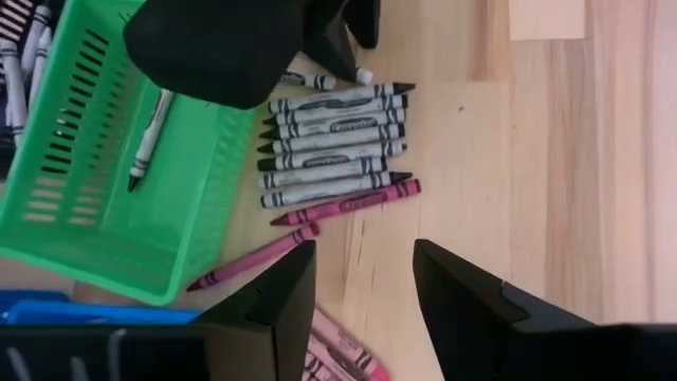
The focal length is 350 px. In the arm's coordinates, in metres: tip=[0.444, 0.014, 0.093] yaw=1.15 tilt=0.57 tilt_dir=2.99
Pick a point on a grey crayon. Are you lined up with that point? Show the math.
Grey crayon: pixel (311, 159)
Where the gripper would land: (381, 253)
Gap right in the image ≈ -0.040 m
Gap up in the image ≈ 0.057 m
Image right, in the arm's axes = (cos(yaw), sin(yaw)) = (cos(1.15), sin(1.15)) = (0.408, 0.913)
Image up, in the arm's axes = (-sin(yaw), cos(yaw)) = (-0.913, 0.408)
Move = gap right × image right + gap up × image up = -0.040 × (0.408, 0.913) + 0.057 × (-0.913, 0.408) = (-0.068, -0.013) m
Goal = tip + move = (0.444, 0.014) + (-0.068, -0.013) = (0.376, 0.001) m
Length of the move = √((-0.068)² + (-0.013)²) = 0.069 m
Lined up (within 0.02 m)? 0.069 ≥ 0.02, so no
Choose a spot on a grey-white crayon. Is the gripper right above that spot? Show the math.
Grey-white crayon: pixel (367, 165)
Where the gripper would land: (381, 253)
Gap right in the image ≈ -0.007 m
Gap up in the image ≈ 0.052 m
Image right, in the arm's axes = (cos(yaw), sin(yaw)) = (cos(1.15), sin(1.15)) = (0.408, 0.913)
Image up, in the arm's axes = (-sin(yaw), cos(yaw)) = (-0.913, 0.408)
Move = gap right × image right + gap up × image up = -0.007 × (0.408, 0.913) + 0.052 × (-0.913, 0.408) = (-0.050, 0.015) m
Goal = tip + move = (0.444, 0.014) + (-0.050, 0.015) = (0.394, 0.029) m
Length of the move = √((-0.050)² + 0.015²) = 0.052 m
Lined up (within 0.02 m)? 0.052 ≥ 0.02, so no
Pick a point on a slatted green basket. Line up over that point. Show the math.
Slatted green basket: pixel (132, 242)
Where the gripper would land: (381, 253)
Gap right in the image ≈ -0.159 m
Gap up in the image ≈ 0.007 m
Image right, in the arm's axes = (cos(yaw), sin(yaw)) = (cos(1.15), sin(1.15)) = (0.408, 0.913)
Image up, in the arm's axes = (-sin(yaw), cos(yaw)) = (-0.913, 0.408)
Move = gap right × image right + gap up × image up = -0.159 × (0.408, 0.913) + 0.007 × (-0.913, 0.408) = (-0.071, -0.142) m
Goal = tip + move = (0.444, 0.014) + (-0.071, -0.142) = (0.373, -0.128) m
Length of the move = √((-0.071)² + (-0.142)²) = 0.159 m
Lined up to begin with (within 0.02 m)? 0.159 ≥ 0.02, so no
